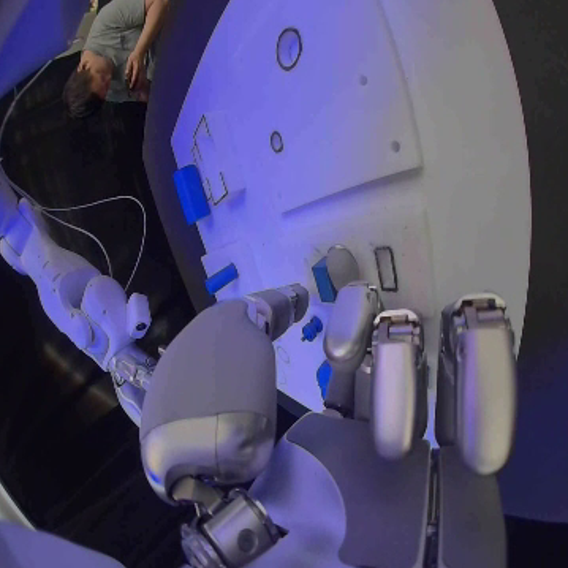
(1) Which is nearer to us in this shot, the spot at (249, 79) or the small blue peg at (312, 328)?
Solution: The spot at (249, 79)
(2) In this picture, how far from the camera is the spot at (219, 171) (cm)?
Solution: 19.2 centimeters
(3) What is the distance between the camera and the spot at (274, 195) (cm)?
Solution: 16.7 centimeters
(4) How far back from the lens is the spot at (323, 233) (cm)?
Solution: 14.6 centimeters
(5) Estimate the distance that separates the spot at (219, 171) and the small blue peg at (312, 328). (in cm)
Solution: 14.6 centimeters
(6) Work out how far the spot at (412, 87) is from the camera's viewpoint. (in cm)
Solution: 7.4 centimeters
